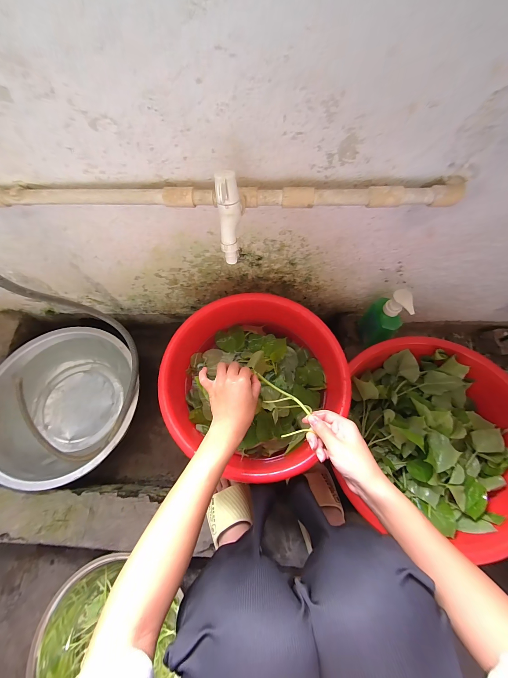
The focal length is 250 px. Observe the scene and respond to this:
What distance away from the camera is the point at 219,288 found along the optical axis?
2.127 ft

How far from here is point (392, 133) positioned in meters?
0.310

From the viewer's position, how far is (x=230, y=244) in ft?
1.029

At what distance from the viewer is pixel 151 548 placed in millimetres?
272

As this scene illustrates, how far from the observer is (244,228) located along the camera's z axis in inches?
18.21

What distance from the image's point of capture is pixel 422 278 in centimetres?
59.6

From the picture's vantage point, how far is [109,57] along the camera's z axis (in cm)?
25.5

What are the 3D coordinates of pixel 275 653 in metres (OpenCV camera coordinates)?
(0.016, 0.232, 0.187)

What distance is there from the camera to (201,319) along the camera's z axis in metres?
0.522

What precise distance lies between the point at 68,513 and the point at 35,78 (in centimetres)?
79.8

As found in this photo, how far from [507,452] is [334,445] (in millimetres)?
436

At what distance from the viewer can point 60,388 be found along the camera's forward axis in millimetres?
790

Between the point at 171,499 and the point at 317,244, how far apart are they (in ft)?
1.560

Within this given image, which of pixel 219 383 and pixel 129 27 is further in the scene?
pixel 219 383

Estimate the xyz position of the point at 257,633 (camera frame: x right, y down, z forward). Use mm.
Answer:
(3, 226, 195)

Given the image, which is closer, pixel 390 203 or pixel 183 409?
pixel 390 203

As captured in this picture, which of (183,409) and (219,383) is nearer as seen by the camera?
(219,383)

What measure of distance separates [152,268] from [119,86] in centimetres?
33.6

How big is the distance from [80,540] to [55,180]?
73.7 cm

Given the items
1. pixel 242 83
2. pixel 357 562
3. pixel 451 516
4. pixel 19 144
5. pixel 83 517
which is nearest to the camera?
pixel 357 562

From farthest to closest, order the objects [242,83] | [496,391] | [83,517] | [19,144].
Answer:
[83,517] > [496,391] > [19,144] > [242,83]

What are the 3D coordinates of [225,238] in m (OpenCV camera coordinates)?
(-0.035, -0.123, 0.312)

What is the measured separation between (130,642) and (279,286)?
0.595 metres
